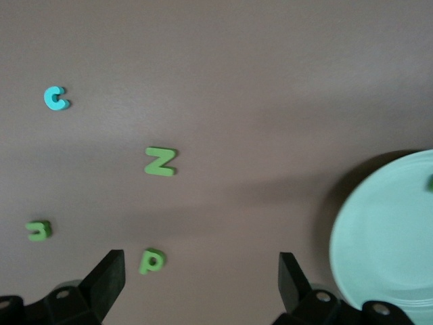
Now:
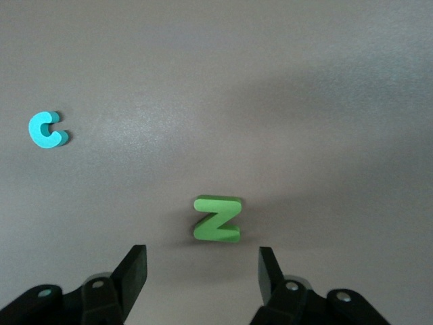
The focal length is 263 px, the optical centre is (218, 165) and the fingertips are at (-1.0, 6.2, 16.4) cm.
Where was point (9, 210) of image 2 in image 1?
[25, 151]
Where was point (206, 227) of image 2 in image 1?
[152, 166]
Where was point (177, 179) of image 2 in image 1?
[137, 135]
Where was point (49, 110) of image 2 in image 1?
[58, 86]
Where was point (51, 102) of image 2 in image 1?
[59, 80]
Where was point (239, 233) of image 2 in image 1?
[172, 170]
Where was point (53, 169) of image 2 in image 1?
[58, 124]
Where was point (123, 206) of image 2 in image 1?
[101, 151]
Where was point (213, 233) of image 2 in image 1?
[156, 169]
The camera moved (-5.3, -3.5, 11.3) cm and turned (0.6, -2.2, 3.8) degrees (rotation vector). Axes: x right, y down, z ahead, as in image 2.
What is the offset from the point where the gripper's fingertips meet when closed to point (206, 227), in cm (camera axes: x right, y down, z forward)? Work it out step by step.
Match in image 1: (152, 166)
Lens distortion: small
Corrected for the turn = (152, 166) rotated by (-0.6, 2.2, -3.8) degrees = (163, 173)
Disparity in y = 173 - 227 = -54 px
Pixels from centre = 173 - 165 = 8 px
Depth = (focal length × move down - pixels from centre × move ahead) / disparity = (263 × (-3.5) - 8 × 11.3) / (-54) = (-920.5 - 90.4) / (-54) = -1010.9 / (-54) = 18.7 cm
Right of the camera = (x - centre x) × depth / focal length = (206 - 218) × 18.7 / 263 = -0.9 cm
Down from the camera = (y - centre y) × depth / focal length = (227 - 165) × 18.7 / 263 = 4.4 cm
From the fingertips = (right, down, depth) - fingertips = (-0.9, 4.4, 18.7) - (-1.0, 6.2, 16.4) = (0.1, -1.8, 2.3) cm
Between the fingers? no
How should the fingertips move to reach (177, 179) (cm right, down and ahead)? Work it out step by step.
Match in image 1: (137, 135)
Lens distortion: small
Corrected for the turn = (137, 135) rotated by (-0.6, 2.2, -3.8) degrees = (146, 143)
Disparity in y = 143 - 179 = -36 px
Pixels from centre = 143 - 165 = -22 px
Depth = (focal length × move down - pixels from centre × move ahead) / disparity = (263 × (-3.5) - (-22) × 11.3) / (-36) = (-920.5 - (-248.6)) / (-36) = -671.9 / (-36) = 18.7 cm
Right of the camera = (x - centre x) × depth / focal length = (177 - 218) × 18.7 / 263 = -2.9 cm
Down from the camera = (y - centre y) × depth / focal length = (179 - 165) × 18.7 / 263 = 1.0 cm
From the fingertips = (right, down, depth) - fingertips = (-2.9, 1.0, 18.7) - (-1.0, 6.2, 16.4) = (-1.9, -5.2, 2.3) cm
Between the fingers? no
